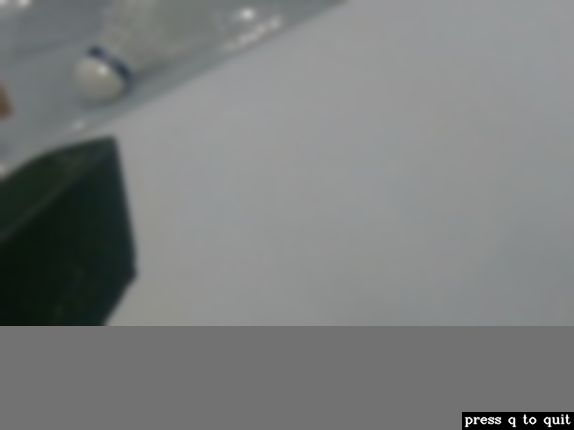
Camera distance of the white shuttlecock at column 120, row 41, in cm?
32.0cm
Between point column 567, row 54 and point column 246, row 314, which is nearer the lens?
point column 246, row 314
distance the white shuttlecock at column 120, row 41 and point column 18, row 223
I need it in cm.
27.0cm
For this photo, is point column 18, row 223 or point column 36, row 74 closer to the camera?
point column 18, row 223
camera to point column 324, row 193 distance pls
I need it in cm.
24.6cm
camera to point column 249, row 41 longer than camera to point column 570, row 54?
yes
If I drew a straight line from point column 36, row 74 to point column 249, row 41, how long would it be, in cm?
13.3cm
